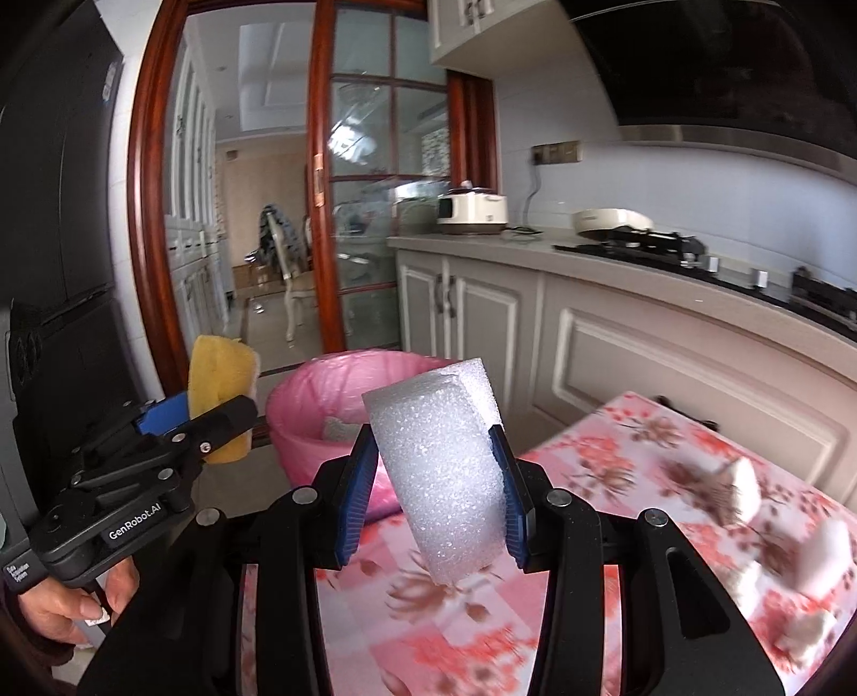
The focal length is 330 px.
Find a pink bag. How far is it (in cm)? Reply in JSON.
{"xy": [332, 407], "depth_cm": 48.5}
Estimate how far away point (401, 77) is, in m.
1.133
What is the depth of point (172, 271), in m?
1.182
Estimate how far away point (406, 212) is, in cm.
143.3
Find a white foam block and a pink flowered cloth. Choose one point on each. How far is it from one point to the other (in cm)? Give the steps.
White foam block: pixel (444, 471), depth ≈ 9.8 cm
Pink flowered cloth: pixel (643, 482), depth ≈ 30.2 cm
Gap in the image plane ≈ 26.3 cm
Depth gap = 30.2 - 9.8 = 20.4 cm
Distance = √(gap in the image plane² + depth gap²) = √(26.3² + 20.4²) = 33.3 cm
